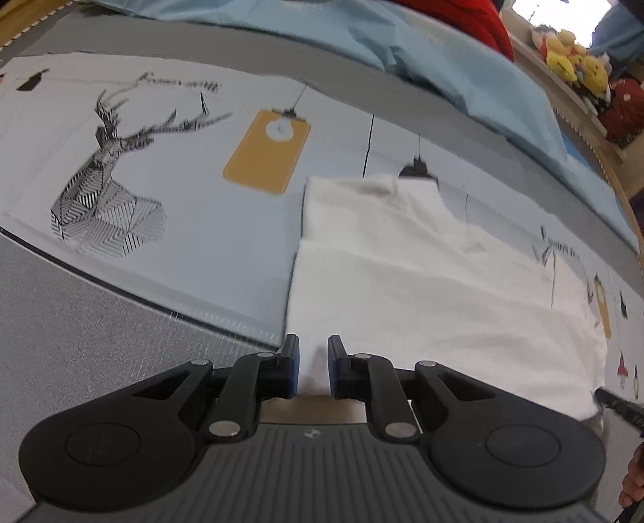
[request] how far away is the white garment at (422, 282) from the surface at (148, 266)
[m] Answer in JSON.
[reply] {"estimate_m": 0.232}
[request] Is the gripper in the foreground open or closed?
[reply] The gripper is open, with a gap between its two black jaws.
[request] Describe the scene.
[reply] A black two-jawed gripper faces a white piece of clothing lying on a pale mat printed with a geometric deer and hanging tags. Light blue fabric lies along the far side, with something red and some yellow plush toys beyond it. Part of another black tool and someone's fingers show at the right edge.
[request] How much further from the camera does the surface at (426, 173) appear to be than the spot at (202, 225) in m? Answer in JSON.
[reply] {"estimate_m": 0.104}
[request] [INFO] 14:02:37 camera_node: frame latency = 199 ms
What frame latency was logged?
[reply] 199 ms
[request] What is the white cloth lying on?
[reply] A pale mat with printed drawings
